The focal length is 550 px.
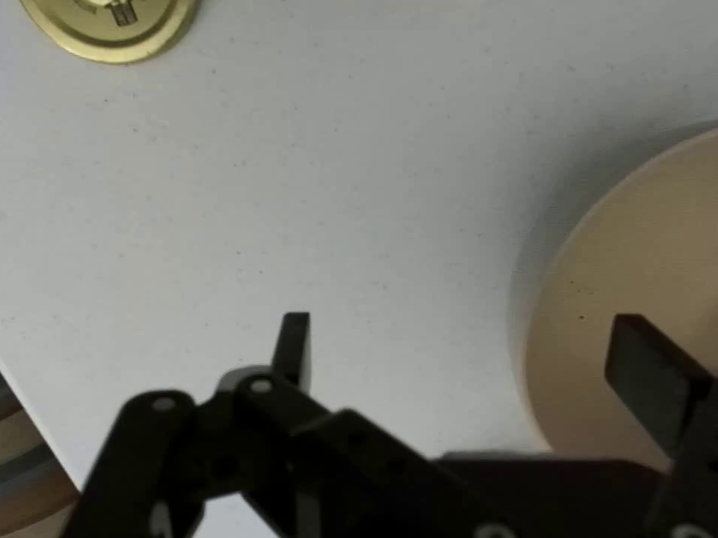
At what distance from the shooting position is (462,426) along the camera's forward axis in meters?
0.286

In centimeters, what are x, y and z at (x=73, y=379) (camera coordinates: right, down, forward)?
(-13.6, 5.3, 26.3)

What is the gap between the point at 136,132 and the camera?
0.743ft

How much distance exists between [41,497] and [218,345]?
19.3 centimetres

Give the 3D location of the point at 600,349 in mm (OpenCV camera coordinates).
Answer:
(113, 38, 256)

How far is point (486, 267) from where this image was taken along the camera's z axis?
25.7cm

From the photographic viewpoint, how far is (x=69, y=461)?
27.8 cm

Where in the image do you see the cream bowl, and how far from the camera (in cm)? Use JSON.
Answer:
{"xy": [704, 261], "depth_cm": 24.7}

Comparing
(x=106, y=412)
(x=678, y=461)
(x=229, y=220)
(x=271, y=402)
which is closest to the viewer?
(x=678, y=461)

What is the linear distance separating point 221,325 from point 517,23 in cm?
18.4

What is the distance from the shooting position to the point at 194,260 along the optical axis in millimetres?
246

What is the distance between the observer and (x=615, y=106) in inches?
9.30

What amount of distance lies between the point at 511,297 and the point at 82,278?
0.622ft

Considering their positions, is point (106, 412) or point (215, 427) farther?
point (106, 412)

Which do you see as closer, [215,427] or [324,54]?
[215,427]

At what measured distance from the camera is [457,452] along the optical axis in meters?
0.291

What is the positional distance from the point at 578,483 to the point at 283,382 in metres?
0.060

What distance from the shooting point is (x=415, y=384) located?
0.902 feet
